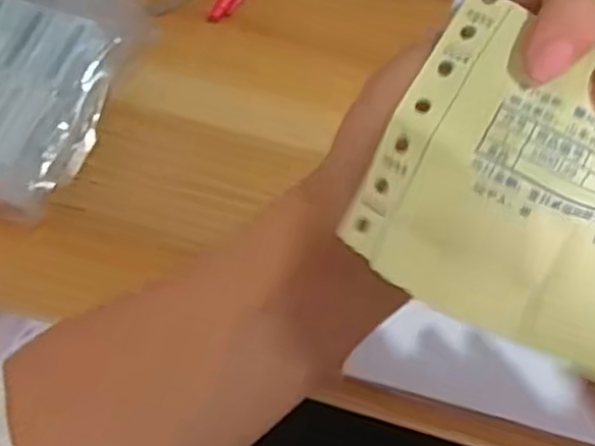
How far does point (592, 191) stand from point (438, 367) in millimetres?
244

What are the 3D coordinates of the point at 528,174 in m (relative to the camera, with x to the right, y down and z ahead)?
(0.061, -0.013, 0.180)

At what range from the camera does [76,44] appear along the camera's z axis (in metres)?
0.461

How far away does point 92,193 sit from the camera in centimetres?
48.4

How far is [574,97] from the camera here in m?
0.178

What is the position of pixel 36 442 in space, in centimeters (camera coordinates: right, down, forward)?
(-9.4, 8.1, 29.8)

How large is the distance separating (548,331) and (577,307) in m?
0.011

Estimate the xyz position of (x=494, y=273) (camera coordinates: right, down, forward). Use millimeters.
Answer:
(55, 14, 193)

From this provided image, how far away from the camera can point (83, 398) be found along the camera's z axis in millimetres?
299

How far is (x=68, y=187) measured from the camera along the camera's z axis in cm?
47.4

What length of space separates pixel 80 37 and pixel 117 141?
0.224 feet

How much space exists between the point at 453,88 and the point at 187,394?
16.2 cm

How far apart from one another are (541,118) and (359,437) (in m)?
0.388

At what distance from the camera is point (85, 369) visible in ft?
0.995

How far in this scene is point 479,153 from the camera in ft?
0.607

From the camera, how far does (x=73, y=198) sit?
1.568 feet

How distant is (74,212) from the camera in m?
0.481
